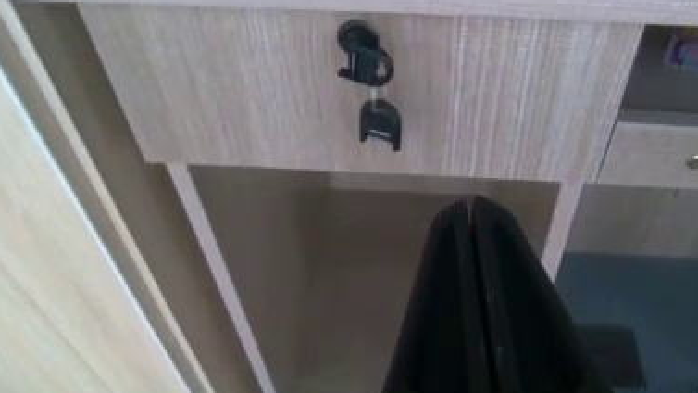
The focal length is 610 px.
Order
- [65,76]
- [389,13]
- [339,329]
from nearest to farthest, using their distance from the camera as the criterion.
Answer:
[389,13], [65,76], [339,329]

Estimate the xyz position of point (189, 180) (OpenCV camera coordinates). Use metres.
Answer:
(-0.108, -0.009, 0.429)

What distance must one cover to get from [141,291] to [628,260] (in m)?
0.88

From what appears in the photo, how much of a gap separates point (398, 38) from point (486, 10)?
0.05 meters

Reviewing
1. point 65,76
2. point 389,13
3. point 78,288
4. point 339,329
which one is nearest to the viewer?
point 389,13

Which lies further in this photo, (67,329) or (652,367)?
(652,367)

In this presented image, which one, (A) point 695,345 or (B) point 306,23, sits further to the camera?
(A) point 695,345

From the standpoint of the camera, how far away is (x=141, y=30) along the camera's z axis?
343mm

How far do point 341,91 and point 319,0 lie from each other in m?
0.06

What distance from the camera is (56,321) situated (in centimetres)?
51.7

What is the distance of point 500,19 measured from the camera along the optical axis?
0.31 meters

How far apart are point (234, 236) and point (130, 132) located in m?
0.13

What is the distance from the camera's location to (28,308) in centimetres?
50.5

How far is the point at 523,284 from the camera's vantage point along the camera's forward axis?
0.296 feet

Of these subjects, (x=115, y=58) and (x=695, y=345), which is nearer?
(x=115, y=58)

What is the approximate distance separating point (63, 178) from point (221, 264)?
140mm

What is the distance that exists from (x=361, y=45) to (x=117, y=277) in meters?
0.27

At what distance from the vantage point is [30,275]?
473 millimetres

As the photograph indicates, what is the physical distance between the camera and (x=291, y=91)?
1.169 ft

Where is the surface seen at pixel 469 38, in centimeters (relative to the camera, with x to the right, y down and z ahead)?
(6.3, -8.2, 31.8)

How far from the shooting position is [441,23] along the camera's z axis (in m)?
0.31

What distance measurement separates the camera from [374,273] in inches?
36.38

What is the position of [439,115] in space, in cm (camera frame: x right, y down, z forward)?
(5.3, -4.6, 35.5)
